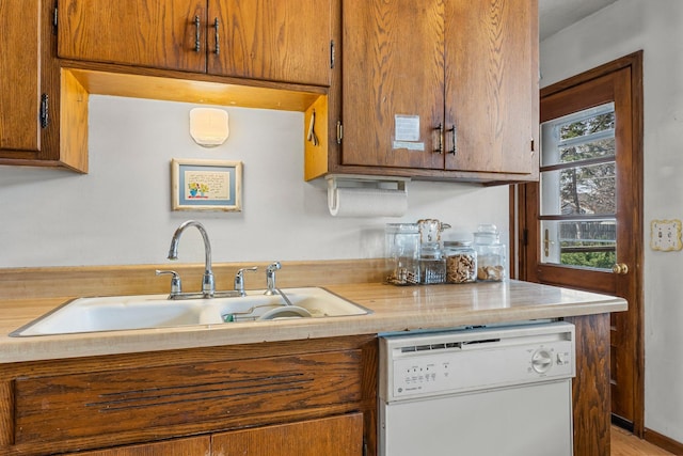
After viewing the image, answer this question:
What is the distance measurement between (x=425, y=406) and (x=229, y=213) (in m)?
0.97

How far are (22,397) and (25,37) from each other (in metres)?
0.94

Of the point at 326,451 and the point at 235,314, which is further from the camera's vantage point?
the point at 235,314

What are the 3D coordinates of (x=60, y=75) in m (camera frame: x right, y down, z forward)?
(-0.80, -0.44, 1.19)

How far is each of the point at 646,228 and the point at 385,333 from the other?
1.89 metres

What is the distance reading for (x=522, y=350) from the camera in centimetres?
124

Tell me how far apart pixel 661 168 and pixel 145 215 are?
247 cm

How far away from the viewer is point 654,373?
219 cm

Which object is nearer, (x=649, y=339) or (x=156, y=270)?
(x=156, y=270)

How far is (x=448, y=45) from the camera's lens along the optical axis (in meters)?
1.54

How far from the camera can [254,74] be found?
1.33m

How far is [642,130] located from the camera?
2.25 metres

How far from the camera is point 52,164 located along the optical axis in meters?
1.20

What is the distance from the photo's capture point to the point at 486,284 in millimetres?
1724

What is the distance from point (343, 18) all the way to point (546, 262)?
7.55ft

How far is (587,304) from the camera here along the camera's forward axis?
132 cm

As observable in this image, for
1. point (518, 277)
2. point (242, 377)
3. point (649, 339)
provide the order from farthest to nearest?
point (518, 277)
point (649, 339)
point (242, 377)

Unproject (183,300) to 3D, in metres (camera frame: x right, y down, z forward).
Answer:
(-0.53, 0.24, 1.39)

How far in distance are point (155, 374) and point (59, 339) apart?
214 millimetres

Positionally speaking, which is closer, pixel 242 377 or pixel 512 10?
pixel 242 377

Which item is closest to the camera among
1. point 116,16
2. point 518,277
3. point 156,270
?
point 116,16

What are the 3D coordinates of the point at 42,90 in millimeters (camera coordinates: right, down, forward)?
(-838, -385, 1162)

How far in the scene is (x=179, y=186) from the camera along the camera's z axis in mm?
1530
